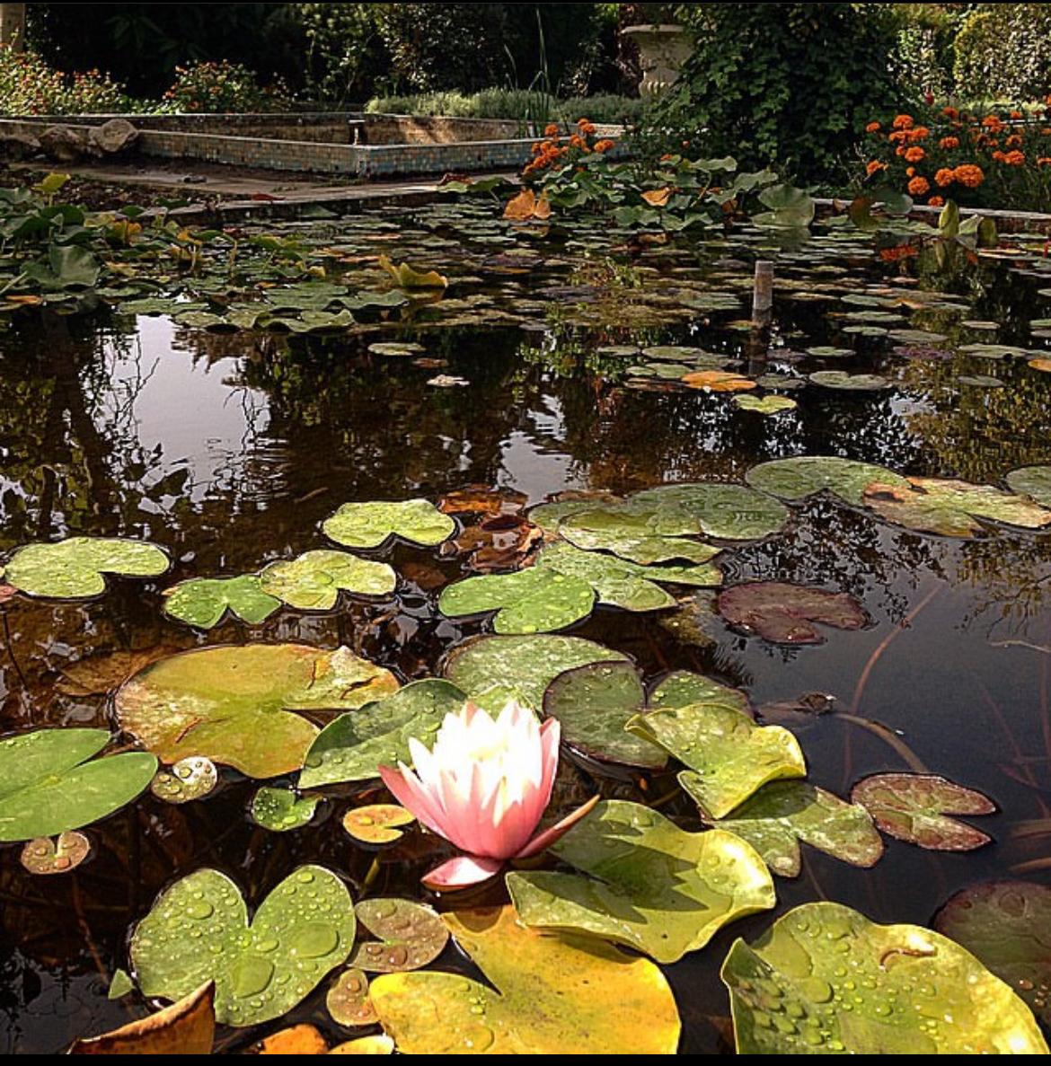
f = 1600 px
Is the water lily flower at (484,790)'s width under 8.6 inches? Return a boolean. true
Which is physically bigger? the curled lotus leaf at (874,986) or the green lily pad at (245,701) green lily pad
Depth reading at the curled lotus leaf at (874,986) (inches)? 33.9
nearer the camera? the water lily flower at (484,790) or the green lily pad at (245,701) water lily flower
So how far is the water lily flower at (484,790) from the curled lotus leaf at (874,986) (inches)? 9.3
